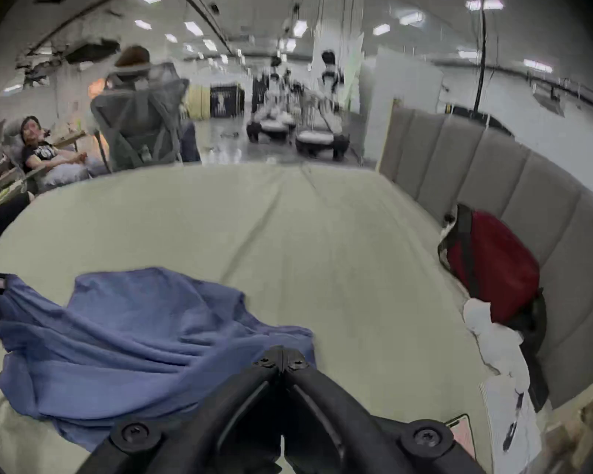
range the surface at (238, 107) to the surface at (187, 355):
769.3 cm
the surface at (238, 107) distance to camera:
613.0 cm
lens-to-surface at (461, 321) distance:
29.6 cm
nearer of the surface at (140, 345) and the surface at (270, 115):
the surface at (140, 345)
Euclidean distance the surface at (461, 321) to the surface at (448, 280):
10.7 cm
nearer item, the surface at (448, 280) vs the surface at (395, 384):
the surface at (395, 384)
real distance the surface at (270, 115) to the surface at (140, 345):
388.6 cm
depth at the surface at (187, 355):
20.3 cm
